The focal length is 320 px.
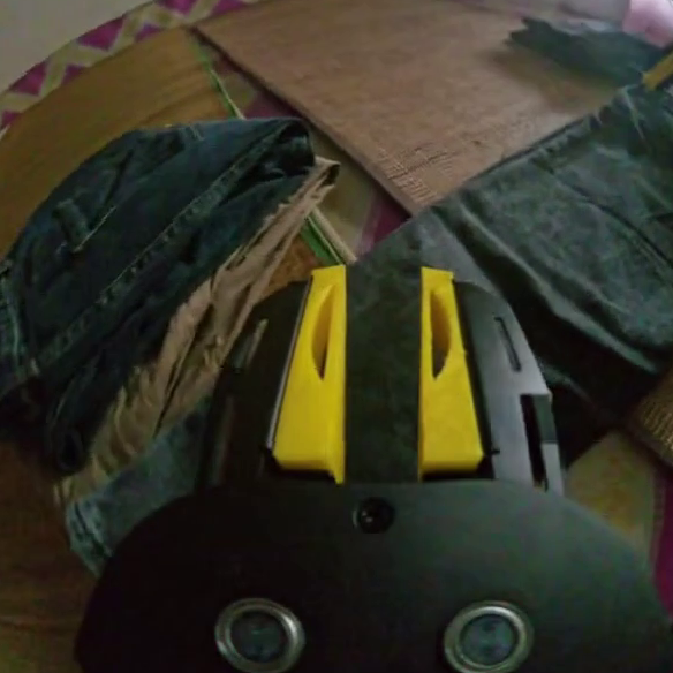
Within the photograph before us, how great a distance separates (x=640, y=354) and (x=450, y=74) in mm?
634

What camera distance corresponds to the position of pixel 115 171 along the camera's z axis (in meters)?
0.330

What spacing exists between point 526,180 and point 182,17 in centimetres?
181.8

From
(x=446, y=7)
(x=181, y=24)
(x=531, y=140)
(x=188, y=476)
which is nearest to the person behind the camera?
(x=188, y=476)

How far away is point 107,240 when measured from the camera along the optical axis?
0.255m

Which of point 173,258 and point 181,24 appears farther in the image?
point 181,24

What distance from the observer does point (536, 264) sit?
29.8cm

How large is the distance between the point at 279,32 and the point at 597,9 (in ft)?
5.164

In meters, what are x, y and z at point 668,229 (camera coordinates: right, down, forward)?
(0.457, -0.124, 0.279)

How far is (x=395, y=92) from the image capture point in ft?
1.566

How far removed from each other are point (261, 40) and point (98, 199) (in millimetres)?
843

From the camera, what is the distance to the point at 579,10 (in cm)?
74.9

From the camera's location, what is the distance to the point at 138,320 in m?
0.257

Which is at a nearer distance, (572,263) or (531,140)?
(572,263)

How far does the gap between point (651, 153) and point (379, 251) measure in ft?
1.823

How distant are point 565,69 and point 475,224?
2.246 ft

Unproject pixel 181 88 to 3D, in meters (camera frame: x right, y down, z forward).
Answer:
(-0.408, -0.570, 0.601)

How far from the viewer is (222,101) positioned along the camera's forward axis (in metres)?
0.523

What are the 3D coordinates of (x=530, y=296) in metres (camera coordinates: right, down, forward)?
(0.191, -0.034, 0.283)

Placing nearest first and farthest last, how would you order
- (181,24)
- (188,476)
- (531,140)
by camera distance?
(188,476) → (531,140) → (181,24)

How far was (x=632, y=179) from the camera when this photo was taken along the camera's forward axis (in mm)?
323

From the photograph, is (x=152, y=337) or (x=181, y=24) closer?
(x=152, y=337)

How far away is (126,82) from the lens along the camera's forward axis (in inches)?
28.49
